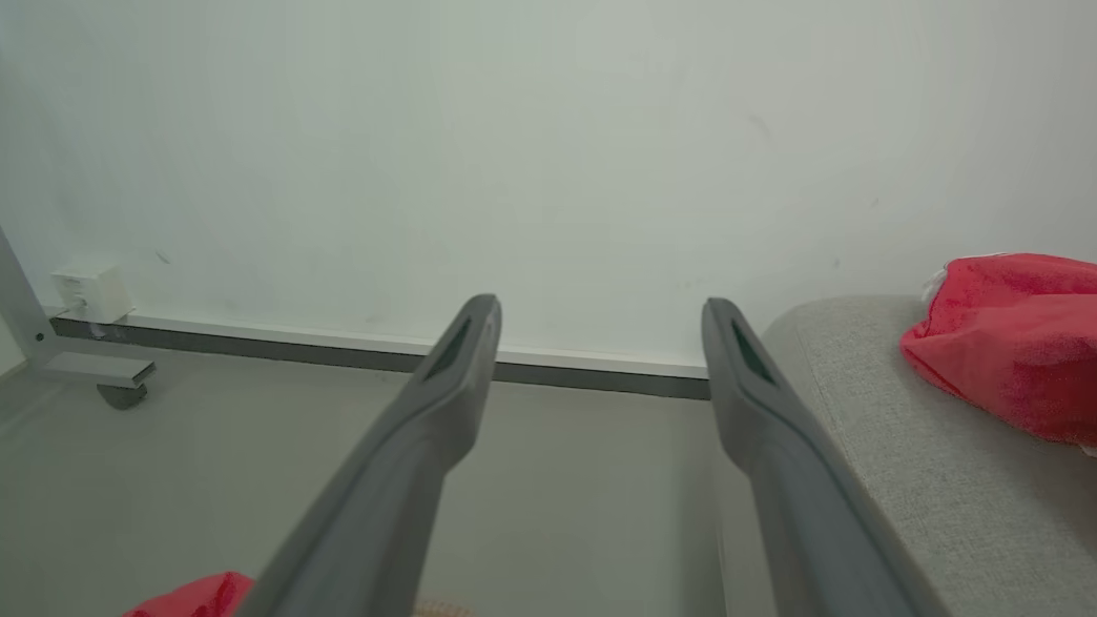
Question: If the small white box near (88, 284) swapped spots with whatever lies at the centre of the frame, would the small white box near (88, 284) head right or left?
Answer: right

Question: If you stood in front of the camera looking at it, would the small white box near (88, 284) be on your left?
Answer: no

